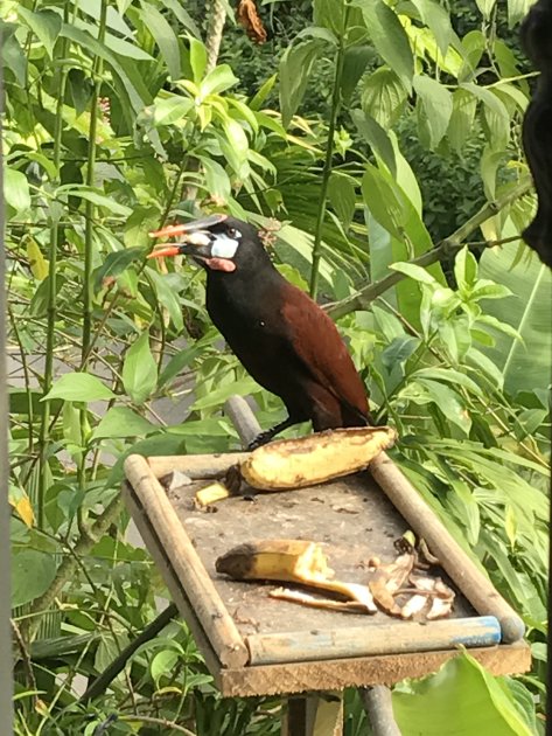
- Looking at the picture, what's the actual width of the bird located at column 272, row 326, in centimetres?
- about 13.0 centimetres
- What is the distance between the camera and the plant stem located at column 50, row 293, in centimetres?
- about 273.8 centimetres
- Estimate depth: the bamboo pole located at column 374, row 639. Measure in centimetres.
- about 182.7 centimetres
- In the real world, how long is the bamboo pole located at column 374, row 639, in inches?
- about 10.0 inches
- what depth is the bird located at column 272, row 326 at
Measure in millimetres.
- about 2478 millimetres
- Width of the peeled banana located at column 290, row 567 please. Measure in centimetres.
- about 4.5 centimetres
